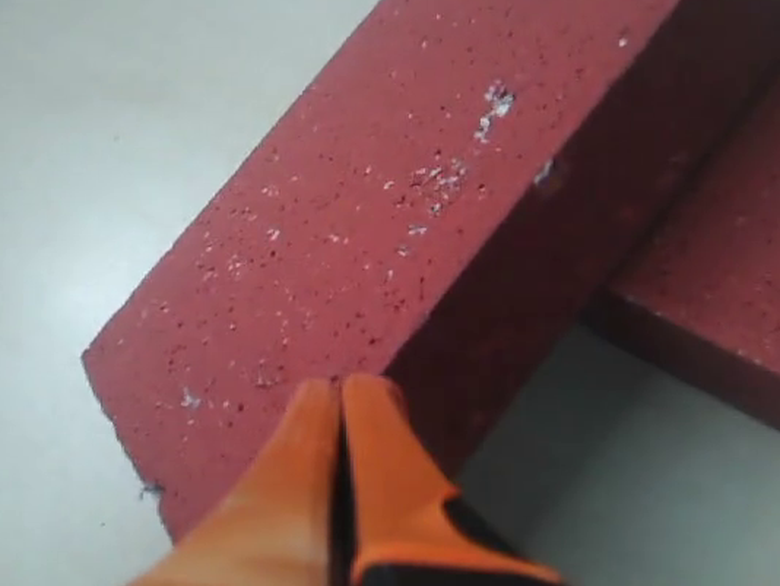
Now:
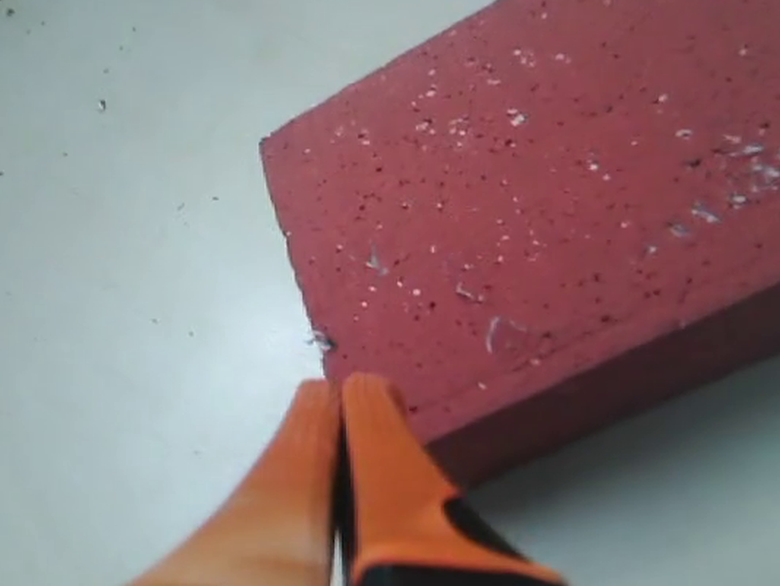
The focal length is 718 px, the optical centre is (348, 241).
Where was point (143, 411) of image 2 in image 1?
out of view
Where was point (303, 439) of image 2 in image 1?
on the gripper
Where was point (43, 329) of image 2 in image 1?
out of view
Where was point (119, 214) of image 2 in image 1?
out of view
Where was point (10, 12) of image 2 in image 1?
out of view
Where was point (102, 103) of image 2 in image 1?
out of view
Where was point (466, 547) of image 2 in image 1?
on the gripper
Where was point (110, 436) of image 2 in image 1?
out of view
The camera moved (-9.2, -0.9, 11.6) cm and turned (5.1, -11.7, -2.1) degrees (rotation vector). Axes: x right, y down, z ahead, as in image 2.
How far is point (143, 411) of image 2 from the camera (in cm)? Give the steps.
Same point in image 1: out of view, so can't triangulate
Depth by eye: about 26.5 cm
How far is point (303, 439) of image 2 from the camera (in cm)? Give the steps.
Same point in image 1: it moves with the camera, so can't triangulate
Depth by eye: about 9.3 cm
